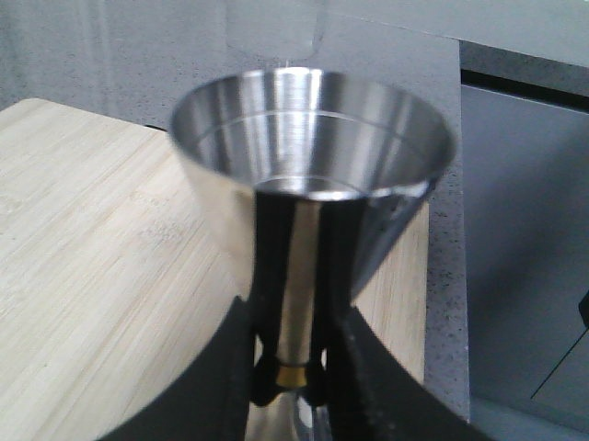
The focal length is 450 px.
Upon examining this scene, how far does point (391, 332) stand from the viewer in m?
0.195

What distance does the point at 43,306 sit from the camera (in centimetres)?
18.3

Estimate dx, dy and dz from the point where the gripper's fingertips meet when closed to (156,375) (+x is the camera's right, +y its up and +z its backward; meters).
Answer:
(-0.050, -0.030, -0.049)

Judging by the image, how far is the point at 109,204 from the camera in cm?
23.7

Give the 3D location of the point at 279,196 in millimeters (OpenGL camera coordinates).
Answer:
(-2, 1, -64)

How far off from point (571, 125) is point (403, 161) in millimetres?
636

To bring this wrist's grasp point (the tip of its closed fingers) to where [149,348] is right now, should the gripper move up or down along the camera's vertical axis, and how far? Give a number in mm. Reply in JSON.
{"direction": "down", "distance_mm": 23}

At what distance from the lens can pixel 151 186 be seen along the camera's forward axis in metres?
0.253

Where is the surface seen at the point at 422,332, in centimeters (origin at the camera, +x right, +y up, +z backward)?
(5.5, -5.6, -19.6)

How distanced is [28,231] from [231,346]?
0.571 feet

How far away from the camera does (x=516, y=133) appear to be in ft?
2.152

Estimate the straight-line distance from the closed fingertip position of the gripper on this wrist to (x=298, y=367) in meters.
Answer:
0.023

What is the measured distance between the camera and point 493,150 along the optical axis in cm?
68.0

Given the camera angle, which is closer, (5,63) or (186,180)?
(186,180)

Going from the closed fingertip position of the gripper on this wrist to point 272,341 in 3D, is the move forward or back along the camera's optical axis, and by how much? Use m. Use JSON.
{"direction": "back", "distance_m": 0.028}

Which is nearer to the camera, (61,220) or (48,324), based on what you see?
(48,324)

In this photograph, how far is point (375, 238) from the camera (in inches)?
2.88

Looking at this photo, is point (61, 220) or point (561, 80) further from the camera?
point (561, 80)

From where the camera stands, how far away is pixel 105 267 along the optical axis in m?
0.203

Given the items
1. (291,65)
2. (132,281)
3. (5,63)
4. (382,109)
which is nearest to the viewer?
(382,109)

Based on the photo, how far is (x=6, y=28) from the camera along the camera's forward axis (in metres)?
0.458

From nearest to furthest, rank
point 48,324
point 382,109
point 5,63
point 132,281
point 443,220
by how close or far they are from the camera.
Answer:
point 382,109 → point 48,324 → point 132,281 → point 443,220 → point 5,63

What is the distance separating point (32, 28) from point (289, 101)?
46.7 centimetres

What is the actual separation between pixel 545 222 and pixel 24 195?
71.5 cm

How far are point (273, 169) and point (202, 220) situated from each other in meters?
0.127

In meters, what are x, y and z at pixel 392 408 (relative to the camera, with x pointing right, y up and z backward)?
(0.015, -0.031, -0.070)

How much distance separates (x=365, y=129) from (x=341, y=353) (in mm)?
55
